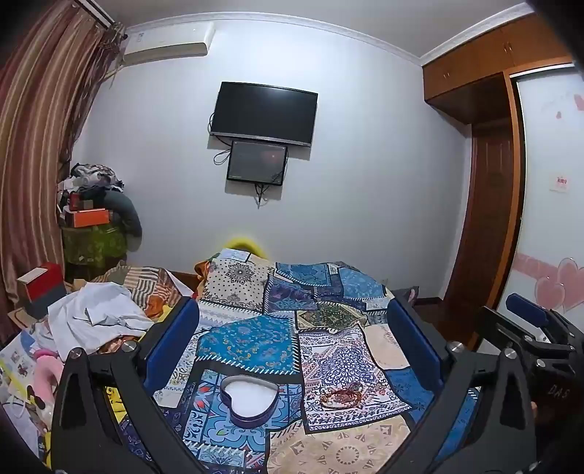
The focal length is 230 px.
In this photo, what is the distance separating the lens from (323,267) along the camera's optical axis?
1096mm

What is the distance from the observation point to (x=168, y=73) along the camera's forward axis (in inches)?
50.81

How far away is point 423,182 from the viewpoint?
5.794 ft

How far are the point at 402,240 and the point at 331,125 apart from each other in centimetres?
116.6

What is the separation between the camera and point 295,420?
0.250 m

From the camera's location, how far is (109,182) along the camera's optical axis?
1.208 metres

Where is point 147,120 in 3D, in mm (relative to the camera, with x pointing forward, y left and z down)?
(1358, 1180, -932)

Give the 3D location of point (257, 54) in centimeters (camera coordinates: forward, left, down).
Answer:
(136.1, 29.0, -146.5)

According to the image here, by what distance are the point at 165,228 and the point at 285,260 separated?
3.258 ft

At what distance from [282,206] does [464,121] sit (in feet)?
7.139

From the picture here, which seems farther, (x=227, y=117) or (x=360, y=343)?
(x=227, y=117)

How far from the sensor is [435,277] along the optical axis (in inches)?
79.41

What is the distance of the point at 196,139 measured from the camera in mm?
1464

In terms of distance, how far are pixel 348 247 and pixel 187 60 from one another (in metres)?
2.115

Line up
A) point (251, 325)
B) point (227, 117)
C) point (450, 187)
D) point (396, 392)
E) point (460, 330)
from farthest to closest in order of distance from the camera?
1. point (450, 187)
2. point (460, 330)
3. point (227, 117)
4. point (251, 325)
5. point (396, 392)

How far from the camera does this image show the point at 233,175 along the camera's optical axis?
148.9 centimetres

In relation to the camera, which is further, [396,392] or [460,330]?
[460,330]
